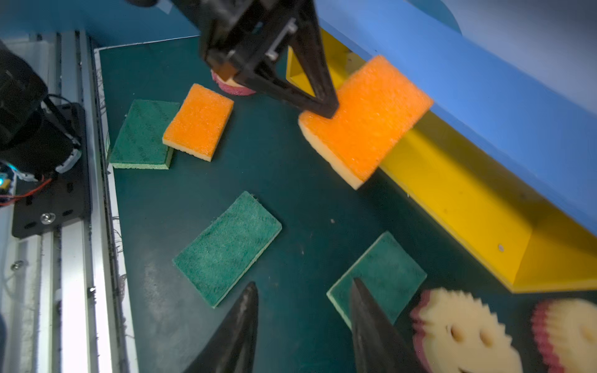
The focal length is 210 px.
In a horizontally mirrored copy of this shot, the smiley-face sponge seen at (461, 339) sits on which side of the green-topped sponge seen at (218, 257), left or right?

left

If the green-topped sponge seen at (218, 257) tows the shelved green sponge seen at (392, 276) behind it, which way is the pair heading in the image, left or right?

left

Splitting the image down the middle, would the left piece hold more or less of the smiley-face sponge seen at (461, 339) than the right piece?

less

